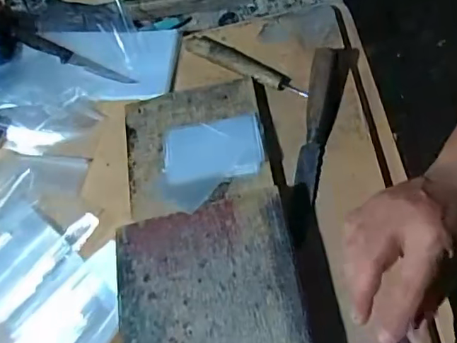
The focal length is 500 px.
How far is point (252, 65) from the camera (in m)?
0.624
